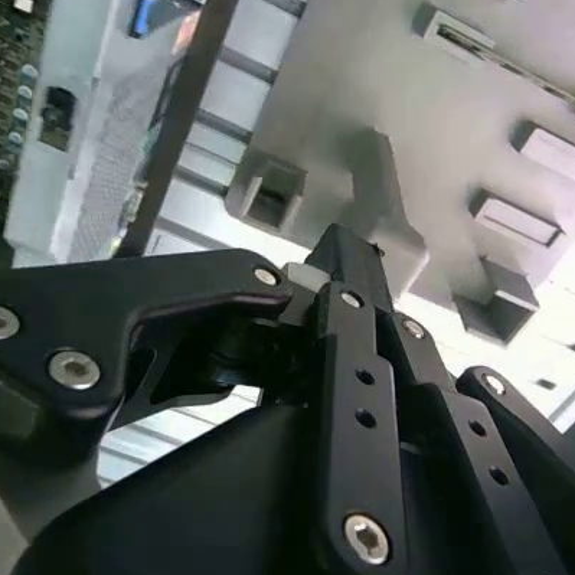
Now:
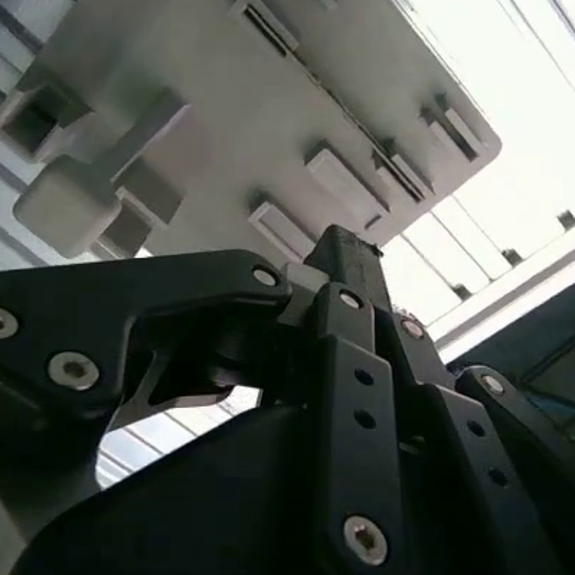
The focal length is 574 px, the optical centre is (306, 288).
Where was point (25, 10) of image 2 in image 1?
[233, 111]
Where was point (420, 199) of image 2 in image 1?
out of view
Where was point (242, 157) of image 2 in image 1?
[454, 165]
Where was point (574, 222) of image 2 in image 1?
out of view
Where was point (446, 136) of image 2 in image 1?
out of view
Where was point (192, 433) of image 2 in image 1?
hidden
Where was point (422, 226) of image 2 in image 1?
out of view
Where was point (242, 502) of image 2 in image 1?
on the gripper
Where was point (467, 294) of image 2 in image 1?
out of view
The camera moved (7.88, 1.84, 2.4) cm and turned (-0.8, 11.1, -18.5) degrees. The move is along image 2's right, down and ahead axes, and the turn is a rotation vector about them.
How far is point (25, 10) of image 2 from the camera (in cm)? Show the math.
In image 1: (233, 111)
Lens distortion: small
Corrected for the turn = (233, 111) rotated by (0.8, -11.1, 18.5) degrees = (182, 63)
Parallax in x = 182 - 25 = 157 px
Pixels from centre = 182 - 306 = -124 px
Depth = (focal length · move right - pixels from centre · move ahead) / parallax = (574 · 7.88 - (-124) · 2.4) / 157 = (4523.12 - (-297.6)) / 157 = 4820.72 / 157 = 30.7 cm
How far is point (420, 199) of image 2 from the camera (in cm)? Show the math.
In image 1: out of view, so can't triangulate
Depth by eye ≈ 32.1 cm
